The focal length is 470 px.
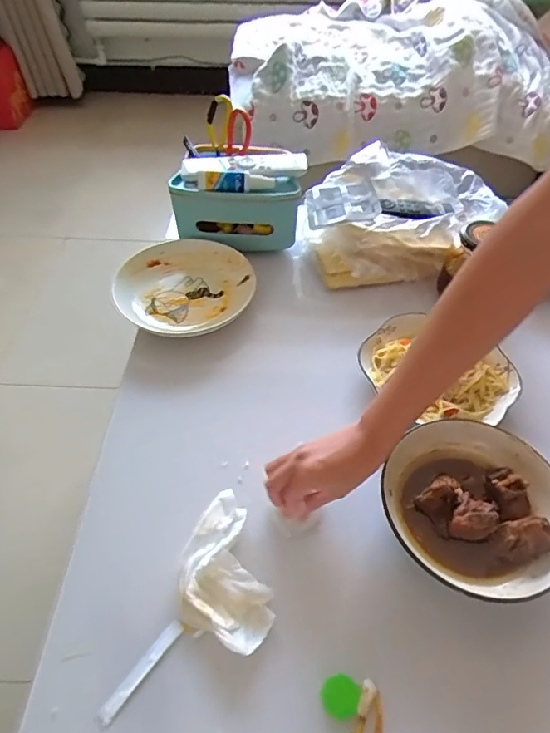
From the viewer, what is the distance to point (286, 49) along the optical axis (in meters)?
1.13

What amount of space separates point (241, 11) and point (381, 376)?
1.94 meters

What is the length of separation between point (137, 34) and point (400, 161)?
5.169 feet

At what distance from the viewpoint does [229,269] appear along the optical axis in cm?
73.6

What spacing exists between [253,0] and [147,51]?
47.5 cm

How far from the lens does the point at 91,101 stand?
201.0 centimetres

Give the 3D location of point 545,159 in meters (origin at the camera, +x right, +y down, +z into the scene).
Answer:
(0.696, -0.532, 1.209)

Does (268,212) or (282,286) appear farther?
(282,286)

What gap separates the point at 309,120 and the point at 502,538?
105.1 cm

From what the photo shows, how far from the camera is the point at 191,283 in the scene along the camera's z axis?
0.72 meters

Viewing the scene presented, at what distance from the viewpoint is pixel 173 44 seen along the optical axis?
6.261ft

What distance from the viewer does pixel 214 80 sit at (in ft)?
7.12

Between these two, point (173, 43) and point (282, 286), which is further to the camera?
point (173, 43)

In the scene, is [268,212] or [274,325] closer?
[268,212]

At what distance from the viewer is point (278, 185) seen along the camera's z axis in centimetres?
70.4

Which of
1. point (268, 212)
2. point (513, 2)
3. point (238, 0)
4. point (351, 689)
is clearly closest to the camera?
point (351, 689)

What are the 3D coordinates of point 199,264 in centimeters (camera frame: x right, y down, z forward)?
(-12.0, -16.2, 74.8)

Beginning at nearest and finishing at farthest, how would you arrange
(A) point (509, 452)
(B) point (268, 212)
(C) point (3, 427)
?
1. (A) point (509, 452)
2. (B) point (268, 212)
3. (C) point (3, 427)

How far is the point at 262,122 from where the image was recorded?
113.9 centimetres

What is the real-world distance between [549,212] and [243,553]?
1.273 ft

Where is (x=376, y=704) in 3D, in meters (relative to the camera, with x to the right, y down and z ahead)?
(0.086, 0.285, 0.396)

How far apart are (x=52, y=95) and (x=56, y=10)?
0.32 m

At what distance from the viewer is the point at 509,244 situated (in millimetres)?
320
